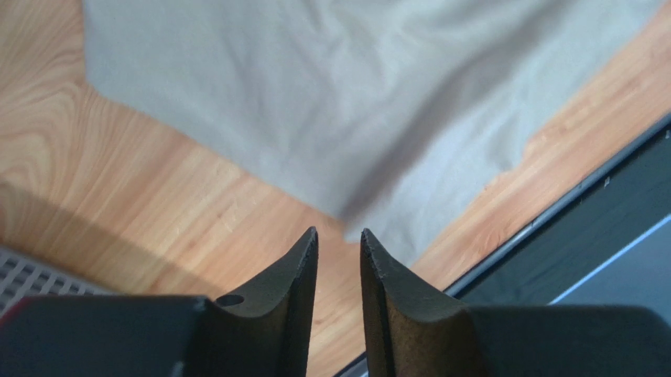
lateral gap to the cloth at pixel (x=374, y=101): Right: 2.5 cm.
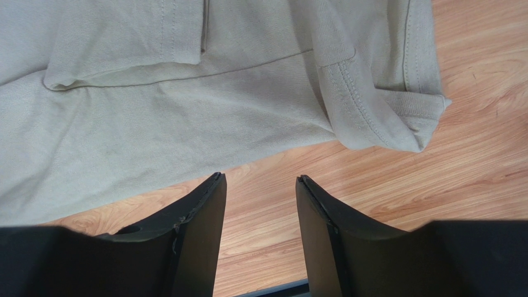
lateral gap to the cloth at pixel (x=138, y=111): Left: 8.8 cm.
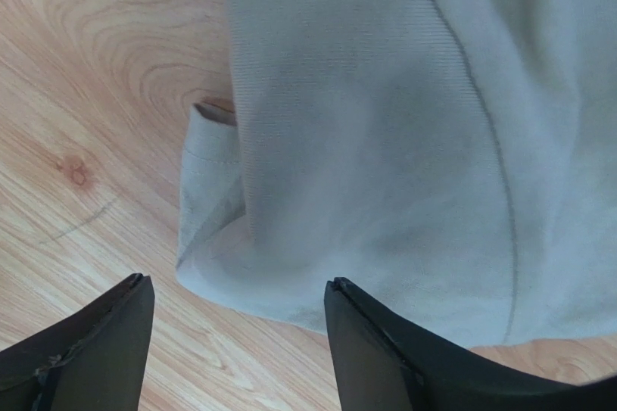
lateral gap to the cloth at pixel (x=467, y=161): Right: 7.1 cm.
